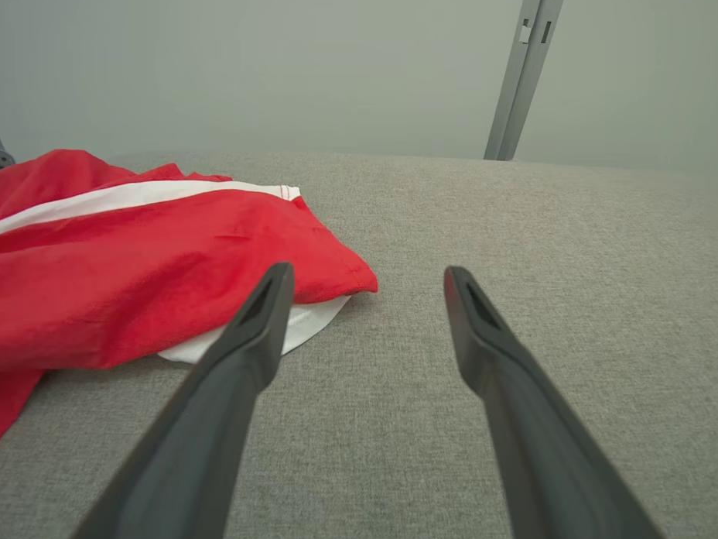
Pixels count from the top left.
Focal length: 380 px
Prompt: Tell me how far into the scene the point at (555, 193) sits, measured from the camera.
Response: 36.7cm

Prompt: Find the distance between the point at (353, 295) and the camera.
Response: 24.1cm

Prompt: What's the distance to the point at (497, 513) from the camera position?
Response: 16.0cm

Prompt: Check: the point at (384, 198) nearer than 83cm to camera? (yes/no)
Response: yes

